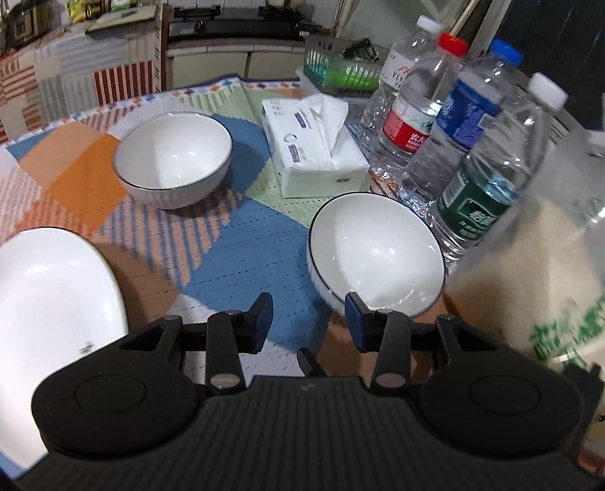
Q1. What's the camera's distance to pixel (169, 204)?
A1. Looks like 23 cm.

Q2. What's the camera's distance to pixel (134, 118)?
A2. Looks like 34 cm.

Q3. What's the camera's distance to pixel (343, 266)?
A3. Looks like 26 cm.

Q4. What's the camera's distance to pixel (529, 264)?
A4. Looks like 17 cm.

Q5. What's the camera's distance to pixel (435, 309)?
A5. Looks like 26 cm.

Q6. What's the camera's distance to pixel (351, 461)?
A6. Looks like 4 cm.

